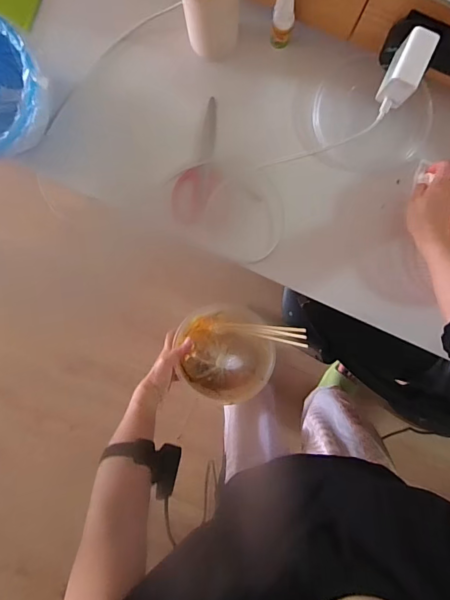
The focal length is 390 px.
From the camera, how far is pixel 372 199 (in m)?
0.598

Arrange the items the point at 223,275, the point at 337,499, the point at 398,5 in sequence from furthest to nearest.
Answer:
the point at 223,275 > the point at 398,5 > the point at 337,499

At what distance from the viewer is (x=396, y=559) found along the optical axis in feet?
0.911

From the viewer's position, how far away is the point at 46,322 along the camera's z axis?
4.790 ft

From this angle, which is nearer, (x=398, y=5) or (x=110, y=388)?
(x=398, y=5)

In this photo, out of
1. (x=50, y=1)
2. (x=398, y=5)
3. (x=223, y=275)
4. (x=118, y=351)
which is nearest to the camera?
(x=398, y=5)

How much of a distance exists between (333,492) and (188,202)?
437 millimetres

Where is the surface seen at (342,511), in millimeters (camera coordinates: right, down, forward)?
(106, 190, 351)

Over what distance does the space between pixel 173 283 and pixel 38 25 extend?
875 mm

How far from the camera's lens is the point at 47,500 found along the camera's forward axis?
142.7cm

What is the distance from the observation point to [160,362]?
0.619 meters

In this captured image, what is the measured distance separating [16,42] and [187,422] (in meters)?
1.119

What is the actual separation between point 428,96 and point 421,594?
61.2cm

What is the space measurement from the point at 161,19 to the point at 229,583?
2.378 feet

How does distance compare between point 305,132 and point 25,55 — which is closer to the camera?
point 25,55

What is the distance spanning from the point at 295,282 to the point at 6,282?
4.023ft

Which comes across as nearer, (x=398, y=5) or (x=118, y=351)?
(x=398, y=5)

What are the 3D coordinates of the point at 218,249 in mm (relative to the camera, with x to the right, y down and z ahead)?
(-10, -79, 607)

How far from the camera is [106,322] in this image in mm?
1449

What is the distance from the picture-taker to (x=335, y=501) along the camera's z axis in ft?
1.222

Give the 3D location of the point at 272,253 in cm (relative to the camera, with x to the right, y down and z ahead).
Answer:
(7.3, -7.2, 60.7)

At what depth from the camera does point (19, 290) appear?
1.445 m

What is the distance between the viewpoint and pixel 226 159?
0.593 m
